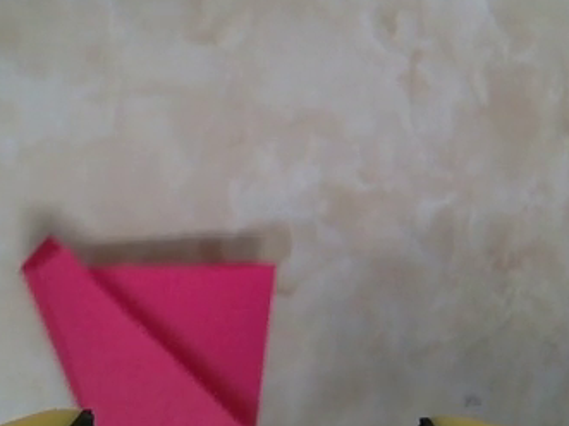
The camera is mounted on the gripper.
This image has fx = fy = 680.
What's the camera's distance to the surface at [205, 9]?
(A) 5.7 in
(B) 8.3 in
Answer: B
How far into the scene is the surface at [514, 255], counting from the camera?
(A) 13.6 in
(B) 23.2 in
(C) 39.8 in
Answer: A
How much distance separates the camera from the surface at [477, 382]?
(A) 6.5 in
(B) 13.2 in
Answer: B
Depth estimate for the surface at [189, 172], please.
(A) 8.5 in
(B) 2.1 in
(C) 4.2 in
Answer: A
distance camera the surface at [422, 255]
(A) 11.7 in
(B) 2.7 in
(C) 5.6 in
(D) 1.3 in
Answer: A
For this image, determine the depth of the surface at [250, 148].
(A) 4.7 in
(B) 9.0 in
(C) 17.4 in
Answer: B
